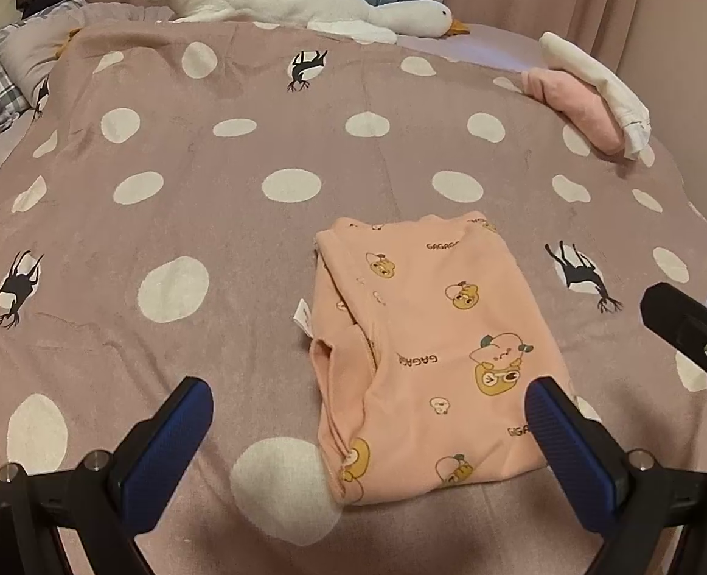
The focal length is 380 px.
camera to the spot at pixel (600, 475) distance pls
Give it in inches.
That's 2.5 inches.
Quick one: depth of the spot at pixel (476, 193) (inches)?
It's roughly 17.4 inches from the lens.
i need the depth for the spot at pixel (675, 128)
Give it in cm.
Estimated at 89.5 centimeters.
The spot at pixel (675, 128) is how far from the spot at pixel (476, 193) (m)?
Just about 1.210 meters.
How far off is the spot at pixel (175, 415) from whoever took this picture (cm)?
Its depth is about 9.1 centimeters.
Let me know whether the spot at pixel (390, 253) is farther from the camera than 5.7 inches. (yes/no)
yes
